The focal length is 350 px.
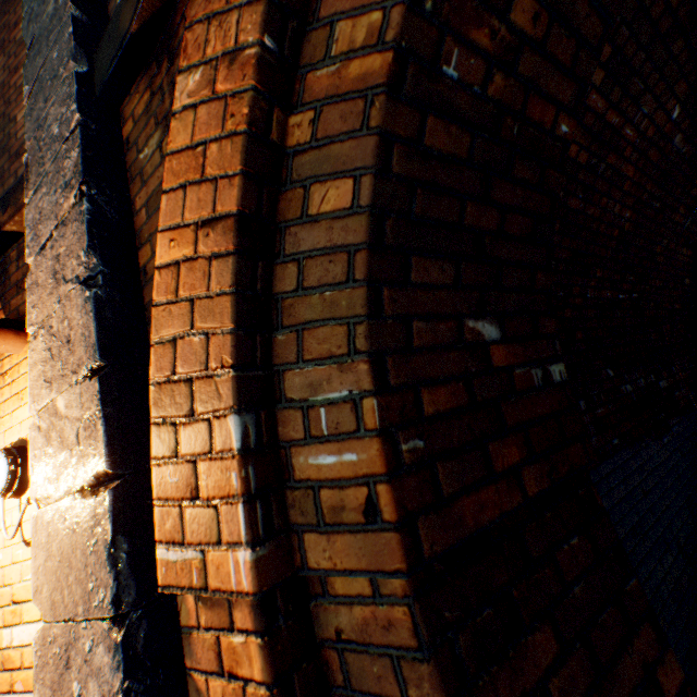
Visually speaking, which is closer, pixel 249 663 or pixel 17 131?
pixel 249 663

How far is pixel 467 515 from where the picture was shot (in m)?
0.81

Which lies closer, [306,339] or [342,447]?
[342,447]

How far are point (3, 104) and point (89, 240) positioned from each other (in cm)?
277

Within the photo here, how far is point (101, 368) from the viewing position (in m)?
1.26

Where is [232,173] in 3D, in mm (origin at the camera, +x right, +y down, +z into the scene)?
(-289, -435, 867)

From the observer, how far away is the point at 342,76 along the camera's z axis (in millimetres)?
810

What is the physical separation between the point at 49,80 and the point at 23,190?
0.69 metres

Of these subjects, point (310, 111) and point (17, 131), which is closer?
point (310, 111)

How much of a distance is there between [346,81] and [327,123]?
0.10 m

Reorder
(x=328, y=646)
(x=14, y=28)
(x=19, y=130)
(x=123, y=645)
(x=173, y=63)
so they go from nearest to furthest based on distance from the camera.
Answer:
(x=328, y=646) < (x=123, y=645) < (x=173, y=63) < (x=19, y=130) < (x=14, y=28)

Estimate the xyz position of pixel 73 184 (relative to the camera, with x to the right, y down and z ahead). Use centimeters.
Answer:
(-119, -71, 151)

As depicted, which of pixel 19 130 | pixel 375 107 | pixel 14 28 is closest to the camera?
pixel 375 107

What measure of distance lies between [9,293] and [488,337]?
292cm

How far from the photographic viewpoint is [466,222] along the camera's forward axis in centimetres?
96

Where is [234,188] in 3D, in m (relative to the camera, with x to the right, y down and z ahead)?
(-0.28, -0.39, 0.86)

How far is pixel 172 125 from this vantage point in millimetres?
1053

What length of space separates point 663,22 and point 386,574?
3.29m

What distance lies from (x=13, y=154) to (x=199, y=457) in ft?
10.5

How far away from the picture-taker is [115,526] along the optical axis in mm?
1067

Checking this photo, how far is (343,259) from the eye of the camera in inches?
31.7

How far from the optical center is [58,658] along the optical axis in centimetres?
116

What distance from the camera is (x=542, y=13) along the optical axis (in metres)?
0.91
